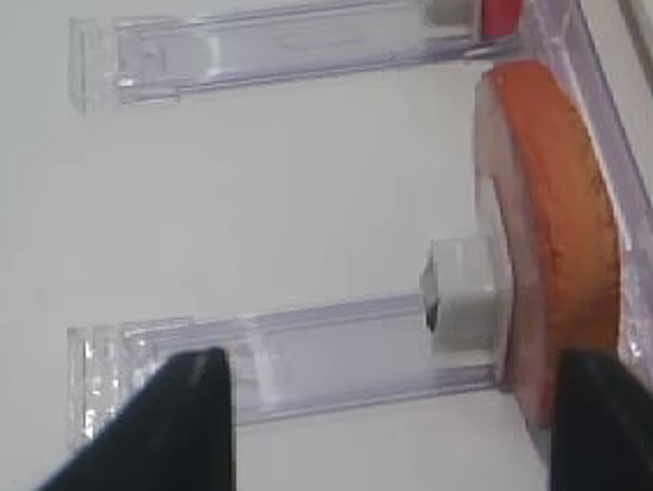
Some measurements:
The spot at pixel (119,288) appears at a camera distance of thirty-two centimetres.
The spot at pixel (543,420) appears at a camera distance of twenty-seven centimetres.
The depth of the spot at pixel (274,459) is thirty centimetres.
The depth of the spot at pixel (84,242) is thirty-three centimetres.
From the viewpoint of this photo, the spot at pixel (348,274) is thirty-two centimetres away.
